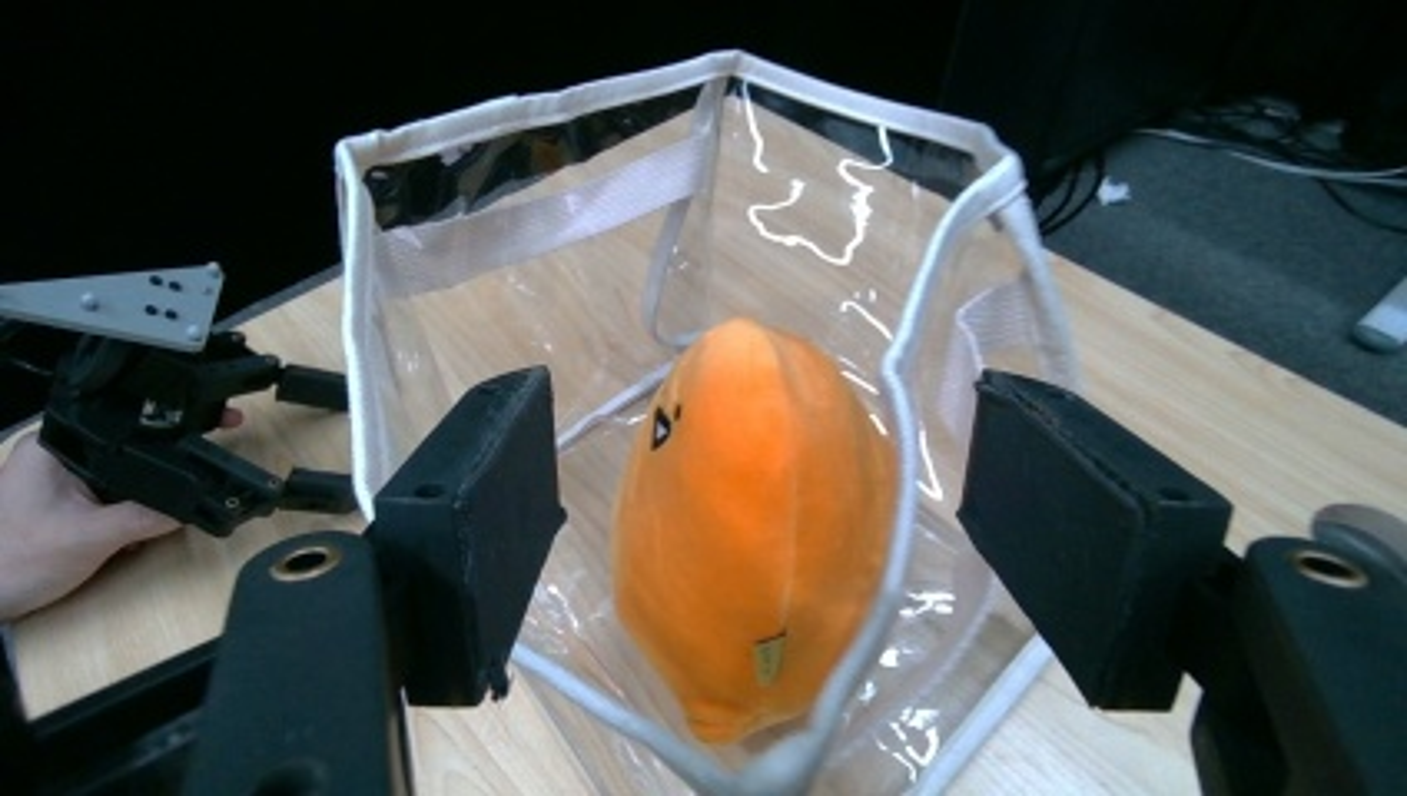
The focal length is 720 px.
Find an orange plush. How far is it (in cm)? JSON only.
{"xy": [754, 505], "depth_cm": 21.9}
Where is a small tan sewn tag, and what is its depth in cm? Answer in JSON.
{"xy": [768, 648], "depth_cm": 22.5}
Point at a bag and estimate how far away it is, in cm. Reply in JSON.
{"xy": [642, 207], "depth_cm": 33.5}
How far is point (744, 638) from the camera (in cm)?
22.5
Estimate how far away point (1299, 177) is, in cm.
151.2
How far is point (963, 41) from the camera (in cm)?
134.0
